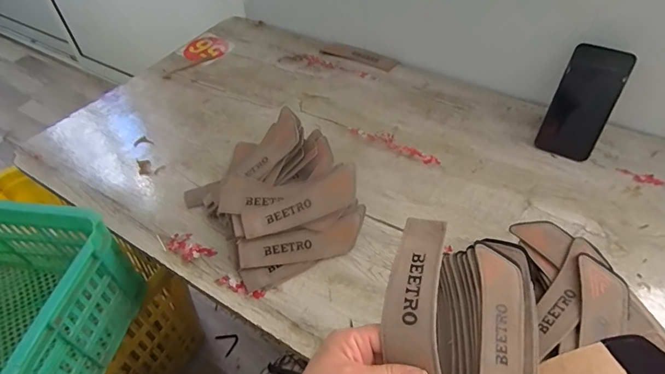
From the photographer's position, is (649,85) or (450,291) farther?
(649,85)

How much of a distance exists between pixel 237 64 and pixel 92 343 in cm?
60.8

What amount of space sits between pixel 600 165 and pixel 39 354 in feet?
2.680

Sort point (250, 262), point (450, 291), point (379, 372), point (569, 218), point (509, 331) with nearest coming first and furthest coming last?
point (379, 372), point (509, 331), point (450, 291), point (250, 262), point (569, 218)

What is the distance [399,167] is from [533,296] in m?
0.288

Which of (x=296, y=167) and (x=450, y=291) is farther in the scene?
(x=296, y=167)

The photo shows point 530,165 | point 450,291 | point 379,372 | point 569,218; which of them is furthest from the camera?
point 530,165

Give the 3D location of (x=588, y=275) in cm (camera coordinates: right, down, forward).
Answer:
(28.5, 9.9, 45.4)

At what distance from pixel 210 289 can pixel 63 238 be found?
0.943 feet

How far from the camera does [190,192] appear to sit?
64.1 centimetres

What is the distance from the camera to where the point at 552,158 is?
66.8cm

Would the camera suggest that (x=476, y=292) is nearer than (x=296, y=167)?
Yes

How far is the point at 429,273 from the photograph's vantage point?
332mm

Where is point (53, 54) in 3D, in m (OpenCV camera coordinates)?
(-1.609, -0.763, 2.356)

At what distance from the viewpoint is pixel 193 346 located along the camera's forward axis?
1.006 meters

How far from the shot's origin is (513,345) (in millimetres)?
403

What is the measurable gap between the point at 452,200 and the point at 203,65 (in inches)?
24.41

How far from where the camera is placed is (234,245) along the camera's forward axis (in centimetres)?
53.5

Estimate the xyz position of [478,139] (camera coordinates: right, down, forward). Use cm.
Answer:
(25.3, -8.3, 70.8)

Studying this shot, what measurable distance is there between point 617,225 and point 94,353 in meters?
0.761

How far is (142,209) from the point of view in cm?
62.9

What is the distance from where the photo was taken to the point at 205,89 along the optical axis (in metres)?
0.848

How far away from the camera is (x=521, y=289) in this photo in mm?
438
